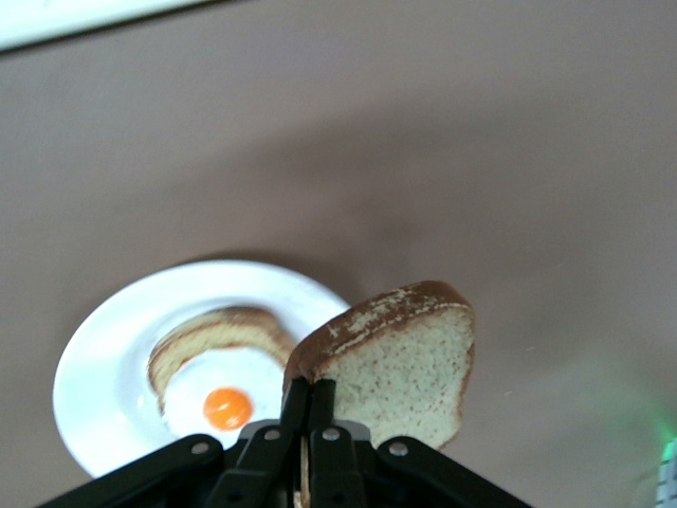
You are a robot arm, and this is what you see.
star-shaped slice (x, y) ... star-shaped slice not visible
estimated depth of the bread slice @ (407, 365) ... 179 millimetres
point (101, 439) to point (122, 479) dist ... 241 millimetres
